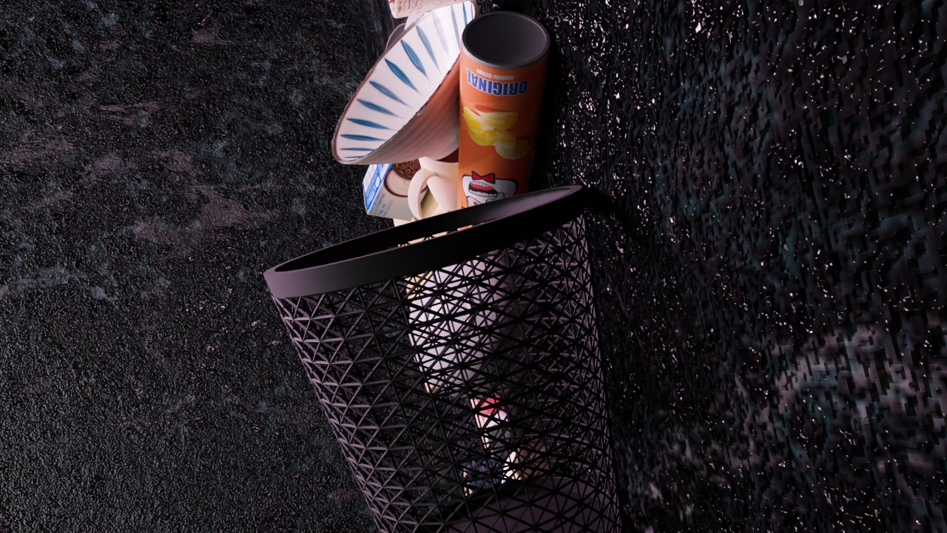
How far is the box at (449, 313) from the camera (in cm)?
78.1
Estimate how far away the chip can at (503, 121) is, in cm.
55.3
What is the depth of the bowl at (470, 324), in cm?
61.9
